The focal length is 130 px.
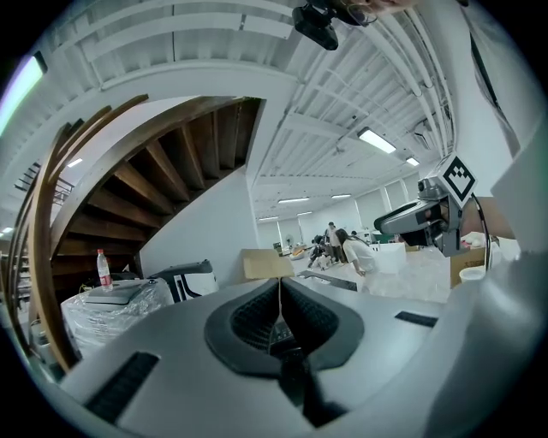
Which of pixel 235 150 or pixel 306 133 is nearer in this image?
pixel 235 150

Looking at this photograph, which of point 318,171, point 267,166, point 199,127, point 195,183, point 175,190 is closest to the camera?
point 199,127

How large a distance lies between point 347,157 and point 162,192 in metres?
3.23

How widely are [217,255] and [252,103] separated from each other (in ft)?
6.19

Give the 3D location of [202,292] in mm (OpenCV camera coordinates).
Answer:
(-745, 776, 1111)

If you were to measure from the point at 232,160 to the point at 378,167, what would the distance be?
3713 mm

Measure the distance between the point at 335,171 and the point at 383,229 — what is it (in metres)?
3.36

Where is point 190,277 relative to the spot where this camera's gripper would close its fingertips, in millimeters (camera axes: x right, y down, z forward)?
(-860, 562, 983)

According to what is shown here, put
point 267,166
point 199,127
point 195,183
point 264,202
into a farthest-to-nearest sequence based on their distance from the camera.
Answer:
point 264,202 > point 267,166 > point 195,183 > point 199,127

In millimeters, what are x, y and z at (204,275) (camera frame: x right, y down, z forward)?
(-749, 626, 1192)

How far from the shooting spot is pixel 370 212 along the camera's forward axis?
4625mm

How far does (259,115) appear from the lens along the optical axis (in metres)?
1.10

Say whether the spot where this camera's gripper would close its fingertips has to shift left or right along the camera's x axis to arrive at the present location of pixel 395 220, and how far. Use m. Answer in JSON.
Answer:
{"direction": "right", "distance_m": 0.174}

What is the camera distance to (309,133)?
5.637 ft

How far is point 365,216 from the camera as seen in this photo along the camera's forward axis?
15.818 feet

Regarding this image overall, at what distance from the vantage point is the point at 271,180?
2884 mm

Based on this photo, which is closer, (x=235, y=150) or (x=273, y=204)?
(x=235, y=150)

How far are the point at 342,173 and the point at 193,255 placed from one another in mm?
3738

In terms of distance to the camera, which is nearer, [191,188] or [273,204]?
[191,188]

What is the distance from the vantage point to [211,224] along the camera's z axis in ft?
5.68

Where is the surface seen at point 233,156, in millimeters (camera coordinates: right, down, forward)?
(-573, -818, 1627)

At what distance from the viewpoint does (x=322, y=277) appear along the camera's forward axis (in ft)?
5.31

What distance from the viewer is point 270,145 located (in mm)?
1544

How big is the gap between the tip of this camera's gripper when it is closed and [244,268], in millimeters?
1308

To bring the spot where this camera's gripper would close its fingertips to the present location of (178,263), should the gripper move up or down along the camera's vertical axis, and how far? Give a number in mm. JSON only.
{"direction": "down", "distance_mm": 591}

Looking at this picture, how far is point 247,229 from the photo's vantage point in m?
1.95

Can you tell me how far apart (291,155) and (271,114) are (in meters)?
1.22
